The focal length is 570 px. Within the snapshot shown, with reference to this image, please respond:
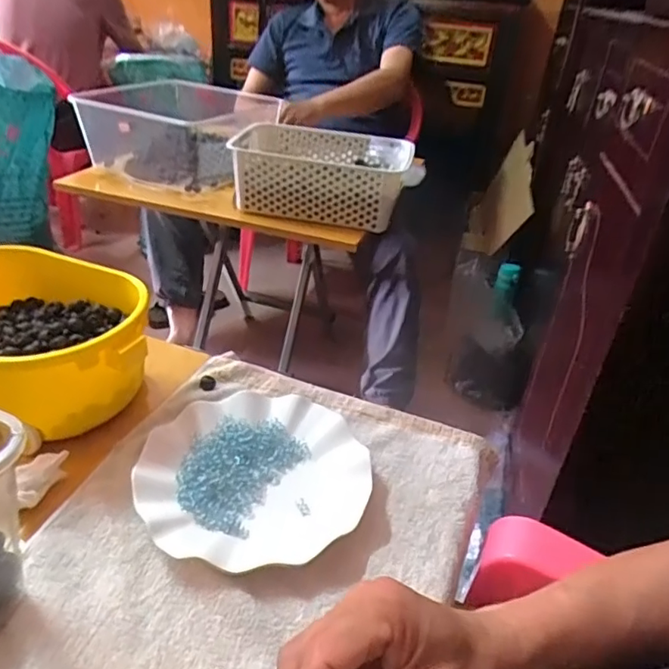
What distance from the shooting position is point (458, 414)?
141.0 centimetres

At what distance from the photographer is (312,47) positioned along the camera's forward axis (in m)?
1.496

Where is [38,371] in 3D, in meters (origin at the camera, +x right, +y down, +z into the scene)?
(-0.225, 0.029, 0.428)

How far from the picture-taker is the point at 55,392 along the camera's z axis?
1.461 ft

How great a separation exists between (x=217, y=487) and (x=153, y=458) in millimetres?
58

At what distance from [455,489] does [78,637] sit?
0.299 metres

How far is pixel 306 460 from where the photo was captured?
0.487 meters

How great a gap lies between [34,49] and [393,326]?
55.87 inches

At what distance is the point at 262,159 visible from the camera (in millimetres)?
932

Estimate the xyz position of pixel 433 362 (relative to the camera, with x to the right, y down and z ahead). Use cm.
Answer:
(24.7, 7.0, 141.7)

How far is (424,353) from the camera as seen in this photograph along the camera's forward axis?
1.415 m

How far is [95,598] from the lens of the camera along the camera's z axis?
14.53 inches

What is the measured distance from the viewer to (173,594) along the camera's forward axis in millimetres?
378

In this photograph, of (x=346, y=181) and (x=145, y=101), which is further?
(x=145, y=101)

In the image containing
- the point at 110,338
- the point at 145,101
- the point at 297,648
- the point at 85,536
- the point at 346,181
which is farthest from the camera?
the point at 145,101

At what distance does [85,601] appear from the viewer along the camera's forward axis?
36.8cm

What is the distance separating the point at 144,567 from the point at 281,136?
0.880 metres

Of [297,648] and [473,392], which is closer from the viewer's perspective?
[297,648]

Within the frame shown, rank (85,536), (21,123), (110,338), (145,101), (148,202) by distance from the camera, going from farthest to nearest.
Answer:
(21,123), (145,101), (148,202), (110,338), (85,536)

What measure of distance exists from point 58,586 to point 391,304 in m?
0.984

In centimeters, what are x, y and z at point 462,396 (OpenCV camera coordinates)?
(32.2, 15.5, 142.2)

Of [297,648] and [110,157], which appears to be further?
[110,157]

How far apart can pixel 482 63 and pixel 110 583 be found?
1.855 m
